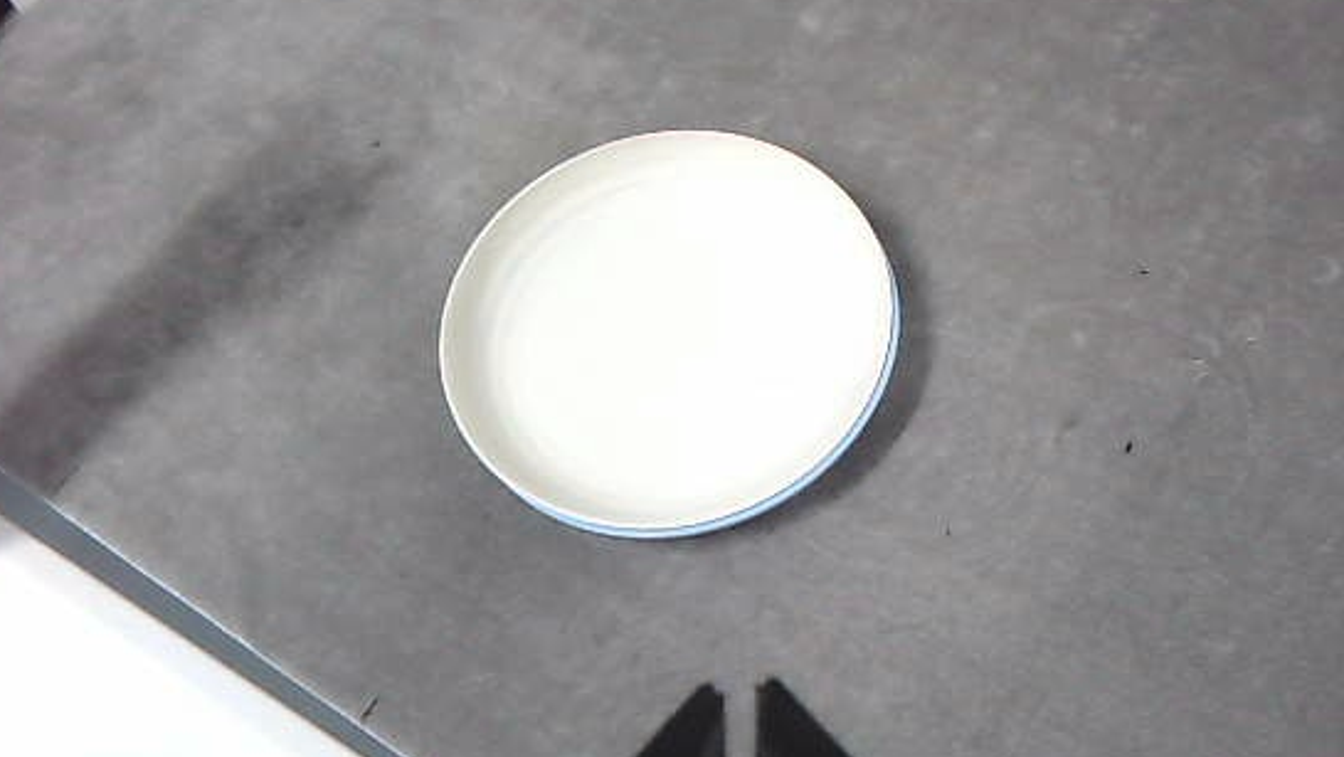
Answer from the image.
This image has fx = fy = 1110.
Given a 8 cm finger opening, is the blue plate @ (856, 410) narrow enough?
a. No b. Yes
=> a
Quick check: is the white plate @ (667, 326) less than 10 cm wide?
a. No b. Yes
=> a
